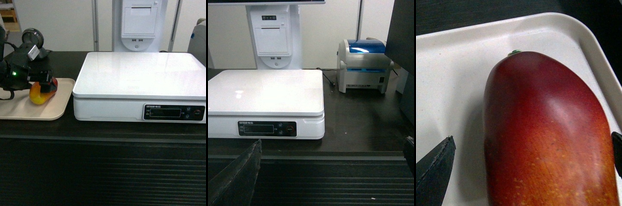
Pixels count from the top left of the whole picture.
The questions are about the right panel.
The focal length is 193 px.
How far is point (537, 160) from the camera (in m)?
0.069
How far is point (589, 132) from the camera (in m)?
0.076
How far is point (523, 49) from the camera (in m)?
0.152
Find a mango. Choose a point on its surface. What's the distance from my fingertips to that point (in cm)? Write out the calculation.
Where the fingertips would meet: pixel (530, 138), depth ≈ 10.0 cm
Mango: pixel (548, 138), depth ≈ 7.1 cm
Ahead = object depth - fingertip depth = 7.1 - 10.0 = -2.9 cm
Right of the fingertips ≈ 0.4 cm
Down from the fingertips ≈ -0.6 cm
Straight-line distance = √(ahead² + right² + down²) = √((-2.9)² + 0.4² + (-0.6)²) = 3.0 cm
